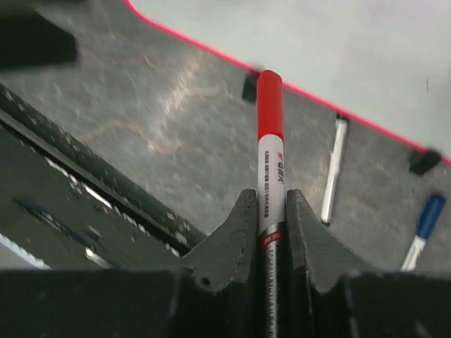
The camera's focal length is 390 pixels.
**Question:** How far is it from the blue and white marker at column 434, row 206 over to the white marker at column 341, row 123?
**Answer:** 4.2 inches.

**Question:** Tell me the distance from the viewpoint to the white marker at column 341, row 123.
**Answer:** 13.0 inches.

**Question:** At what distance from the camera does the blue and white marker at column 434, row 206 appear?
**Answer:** 13.3 inches.

